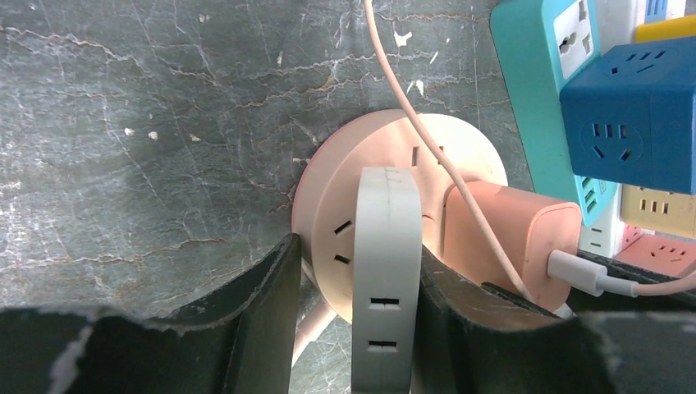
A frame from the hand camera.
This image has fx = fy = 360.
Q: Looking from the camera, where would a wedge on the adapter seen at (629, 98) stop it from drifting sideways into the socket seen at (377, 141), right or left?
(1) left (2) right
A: 1
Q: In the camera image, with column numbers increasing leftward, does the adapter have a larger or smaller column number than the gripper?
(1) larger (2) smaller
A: 2
